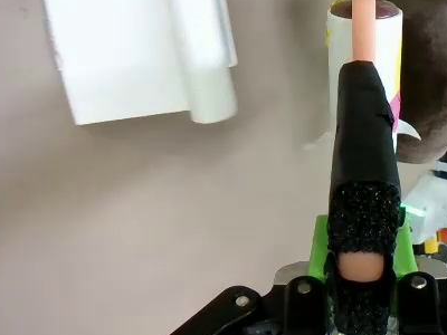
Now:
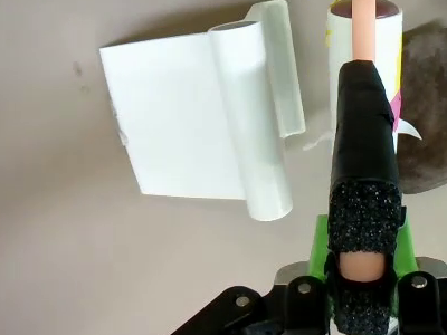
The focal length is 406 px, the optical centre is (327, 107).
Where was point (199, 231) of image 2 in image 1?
[135, 172]
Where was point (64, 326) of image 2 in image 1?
[0, 291]
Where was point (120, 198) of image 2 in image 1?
[54, 131]
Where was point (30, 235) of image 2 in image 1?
out of view
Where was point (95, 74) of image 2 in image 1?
out of view
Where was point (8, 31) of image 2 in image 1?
out of view
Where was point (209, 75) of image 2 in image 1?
out of view
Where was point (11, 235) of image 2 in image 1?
out of view
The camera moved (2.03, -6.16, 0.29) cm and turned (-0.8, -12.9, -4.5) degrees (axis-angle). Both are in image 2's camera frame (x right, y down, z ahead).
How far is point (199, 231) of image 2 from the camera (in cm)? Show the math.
Match in image 1: (135, 172)
Lens distortion: too large to triangulate
Depth by eye: about 29.5 cm
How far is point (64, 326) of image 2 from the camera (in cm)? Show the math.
Match in image 1: (0, 291)
Lens distortion: too large to triangulate
Depth by eye: about 22.7 cm
